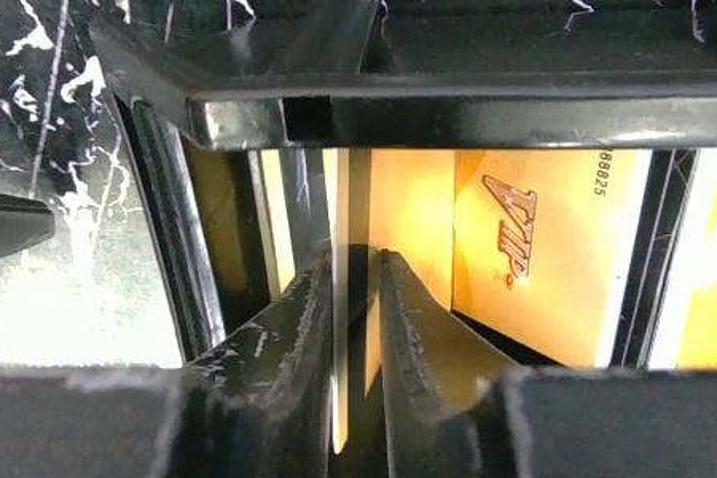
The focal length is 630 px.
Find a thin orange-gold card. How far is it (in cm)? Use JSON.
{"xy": [545, 219], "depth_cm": 15.0}
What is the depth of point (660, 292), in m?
0.147
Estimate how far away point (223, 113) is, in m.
0.087
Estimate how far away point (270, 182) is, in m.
0.173
